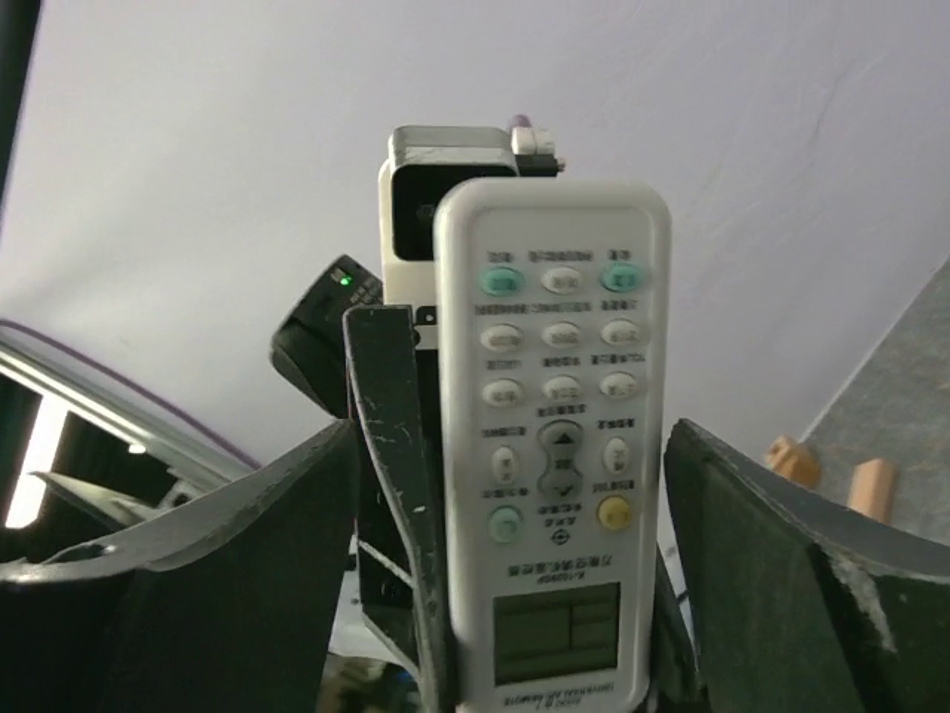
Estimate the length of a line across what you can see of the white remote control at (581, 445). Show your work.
Physical span ≈ 4.7 cm
Opposite edges: (444, 445), (659, 445)
Span in the image = 659 − 444 = 215 px
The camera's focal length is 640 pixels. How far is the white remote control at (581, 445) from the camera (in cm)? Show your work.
Distance = focal length × physical span / span in the image = 640 × 4.7 / 215 = 14.0 cm
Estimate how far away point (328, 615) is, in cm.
12.4
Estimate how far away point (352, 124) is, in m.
0.683
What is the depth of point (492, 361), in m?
0.131
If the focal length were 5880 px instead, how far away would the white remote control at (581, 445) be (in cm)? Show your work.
Distance = focal length × physical span / span in the image = 5880 × 4.7 / 215 = 128.5 cm
